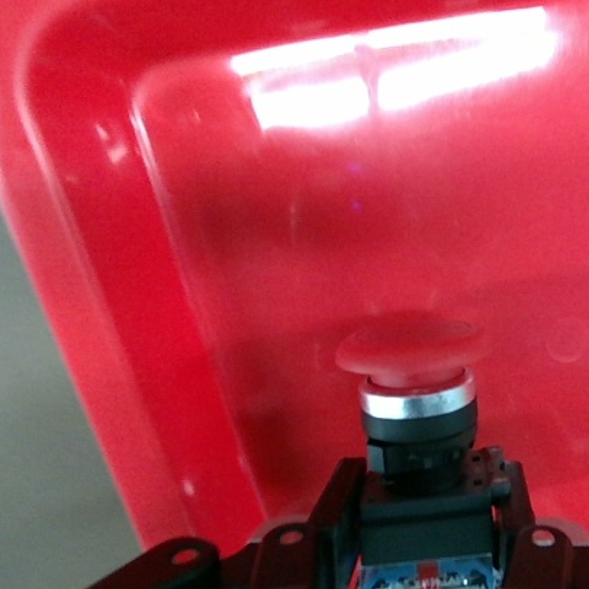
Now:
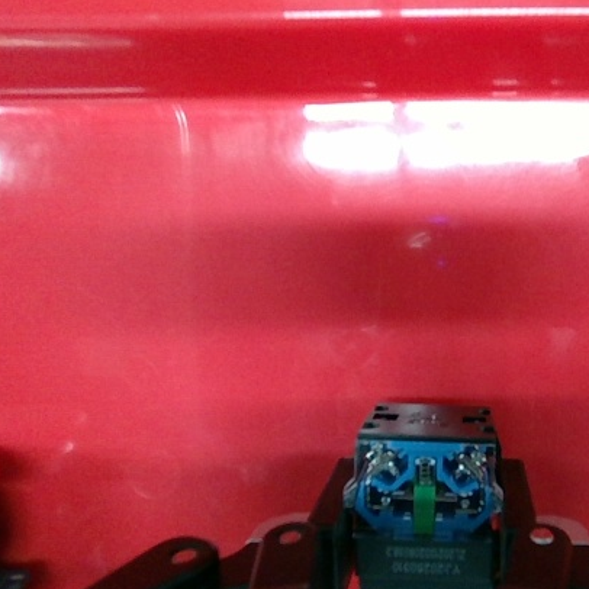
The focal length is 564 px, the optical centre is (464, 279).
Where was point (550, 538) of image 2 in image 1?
on the gripper
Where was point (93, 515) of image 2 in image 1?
[518, 387]
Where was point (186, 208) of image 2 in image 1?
[580, 94]
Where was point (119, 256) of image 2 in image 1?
[526, 149]
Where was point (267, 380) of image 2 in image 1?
out of view
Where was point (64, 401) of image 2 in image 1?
[487, 291]
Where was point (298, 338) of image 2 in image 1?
out of view
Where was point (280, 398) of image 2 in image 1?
out of view
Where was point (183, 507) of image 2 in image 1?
out of view
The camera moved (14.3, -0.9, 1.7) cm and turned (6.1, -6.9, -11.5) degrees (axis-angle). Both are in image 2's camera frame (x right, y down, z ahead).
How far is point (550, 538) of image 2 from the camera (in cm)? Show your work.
Match in image 1: it moves with the camera, so can't triangulate
Depth by eye ≈ 11.6 cm
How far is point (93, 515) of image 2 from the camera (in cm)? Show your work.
Match in image 1: (518, 387)
Lens distortion: small
Corrected for the turn = (518, 387) rotated by (-6.1, 6.9, 11.5) degrees = (560, 469)
Disparity in x = 560 − 93 = 467 px
Pixels from centre = 560 − 464 = 96 px
Depth = (focal length × move right − pixels from centre × move ahead) ÷ disparity = (564 × 14.3 − 96 × 1.7) ÷ 467 = (8065.2 − 163.2) ÷ 467 = 7902 ÷ 467 = 16.9 cm
